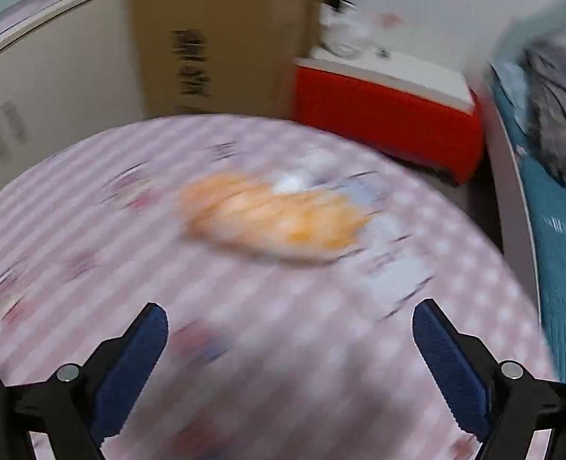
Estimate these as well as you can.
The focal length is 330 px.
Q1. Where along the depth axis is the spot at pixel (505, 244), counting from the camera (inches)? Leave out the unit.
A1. 30.5

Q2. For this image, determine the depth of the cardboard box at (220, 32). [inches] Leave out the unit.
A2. 28.4

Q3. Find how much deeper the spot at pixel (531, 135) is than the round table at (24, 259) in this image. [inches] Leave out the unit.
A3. 23.8

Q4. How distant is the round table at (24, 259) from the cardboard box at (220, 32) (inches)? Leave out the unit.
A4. 29.2

